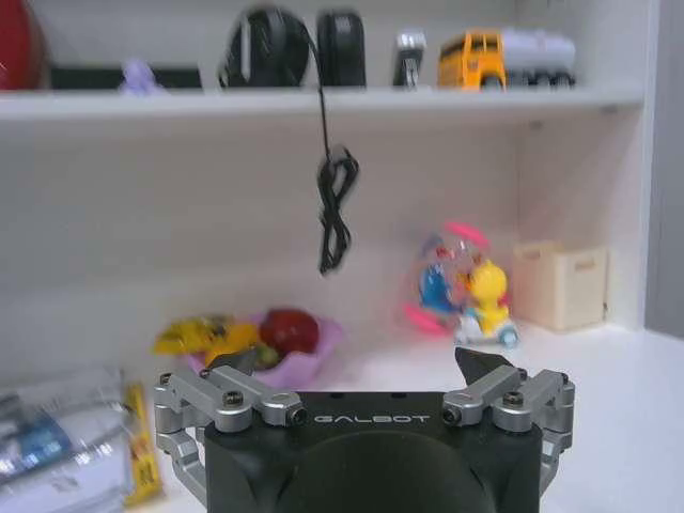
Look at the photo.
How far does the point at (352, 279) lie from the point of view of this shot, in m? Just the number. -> 0.711
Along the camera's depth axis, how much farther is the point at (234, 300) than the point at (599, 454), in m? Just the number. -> 0.292
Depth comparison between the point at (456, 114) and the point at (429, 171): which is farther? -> point at (429, 171)
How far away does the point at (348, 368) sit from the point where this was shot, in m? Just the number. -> 0.572
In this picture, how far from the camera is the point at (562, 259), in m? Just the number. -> 0.607
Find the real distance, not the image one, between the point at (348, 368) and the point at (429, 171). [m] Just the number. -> 0.369
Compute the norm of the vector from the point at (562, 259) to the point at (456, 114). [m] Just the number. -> 0.266
